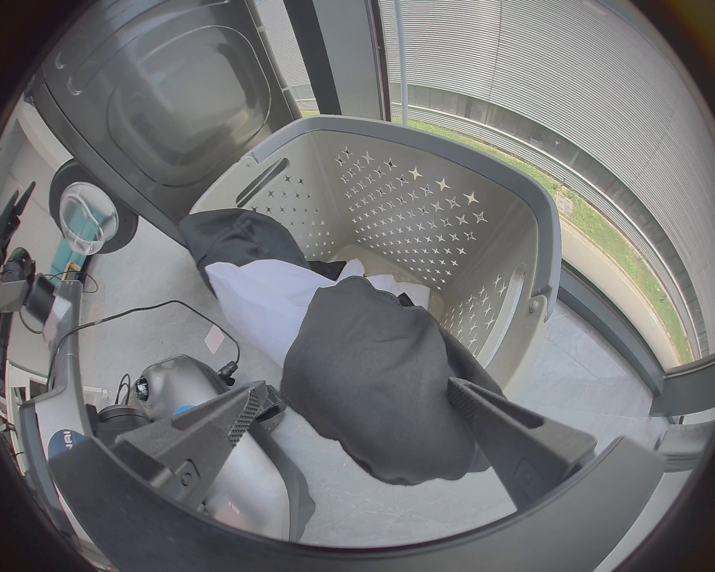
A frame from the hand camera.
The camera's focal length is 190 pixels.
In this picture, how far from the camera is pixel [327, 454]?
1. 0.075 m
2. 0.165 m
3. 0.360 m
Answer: 3
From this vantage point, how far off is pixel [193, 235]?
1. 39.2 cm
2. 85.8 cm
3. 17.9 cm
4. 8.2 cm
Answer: 3
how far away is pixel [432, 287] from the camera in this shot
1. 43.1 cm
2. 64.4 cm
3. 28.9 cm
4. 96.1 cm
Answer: 1
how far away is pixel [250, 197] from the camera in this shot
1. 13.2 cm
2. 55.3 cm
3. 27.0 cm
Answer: 3
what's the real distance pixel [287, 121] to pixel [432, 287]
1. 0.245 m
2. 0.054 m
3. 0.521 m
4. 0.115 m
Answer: 3
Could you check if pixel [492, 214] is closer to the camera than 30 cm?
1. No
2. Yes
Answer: 2
